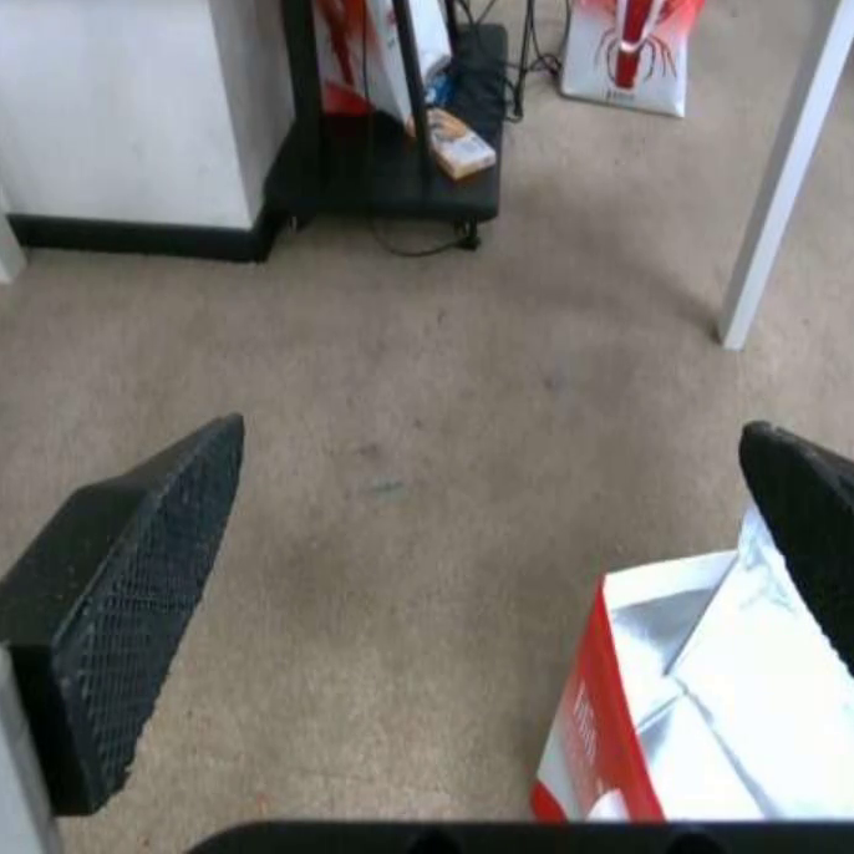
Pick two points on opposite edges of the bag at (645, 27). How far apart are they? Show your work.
True size ~ 26.1 cm
Edges: (571, 14), (688, 35)
Apparent size = sqrt((688 - 571)**2 + (35 - 14)**2) = 119 px
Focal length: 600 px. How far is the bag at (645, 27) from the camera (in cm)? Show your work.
Distance from the camera = focal length * true size / apparent size = 600 * 26.1 / 119 = 131.6 cm
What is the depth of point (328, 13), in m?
1.064
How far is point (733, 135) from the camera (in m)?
1.387
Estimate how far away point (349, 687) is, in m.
0.637
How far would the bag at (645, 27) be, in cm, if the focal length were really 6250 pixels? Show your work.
Distance from the camera = focal length * true size / apparent size = 6250 * 26.1 / 119 = 1370.8 cm
